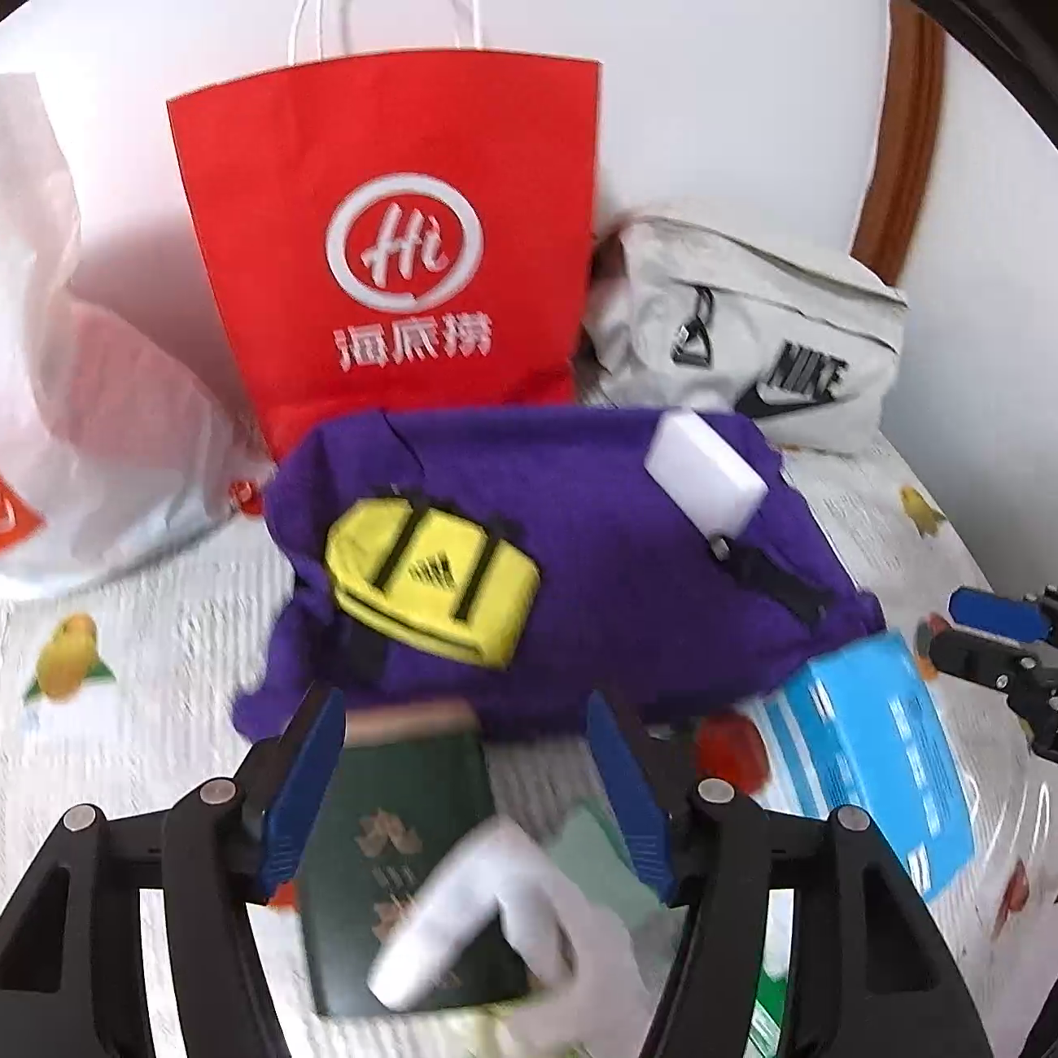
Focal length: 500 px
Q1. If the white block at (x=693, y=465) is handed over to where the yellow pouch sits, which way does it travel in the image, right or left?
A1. Left

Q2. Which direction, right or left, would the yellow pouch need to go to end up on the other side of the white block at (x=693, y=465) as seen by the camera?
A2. Right

